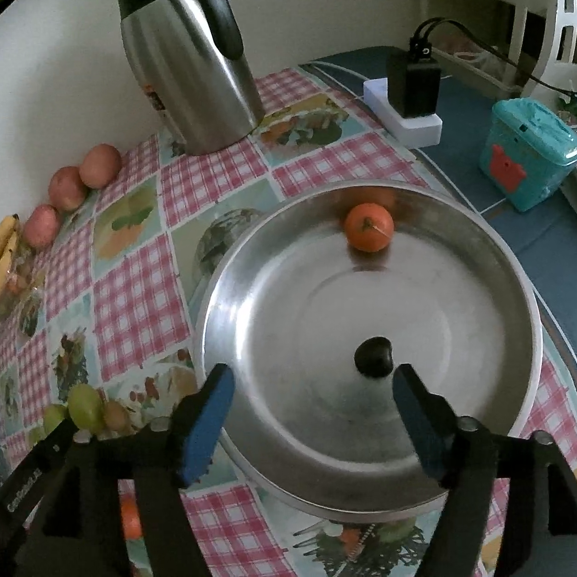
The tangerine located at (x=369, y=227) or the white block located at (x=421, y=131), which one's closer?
The tangerine

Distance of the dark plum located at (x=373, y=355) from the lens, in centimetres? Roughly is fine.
17cm

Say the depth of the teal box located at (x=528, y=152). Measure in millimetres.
154mm

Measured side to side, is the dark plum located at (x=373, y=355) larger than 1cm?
Yes

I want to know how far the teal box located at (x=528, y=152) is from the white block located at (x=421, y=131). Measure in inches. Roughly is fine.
5in

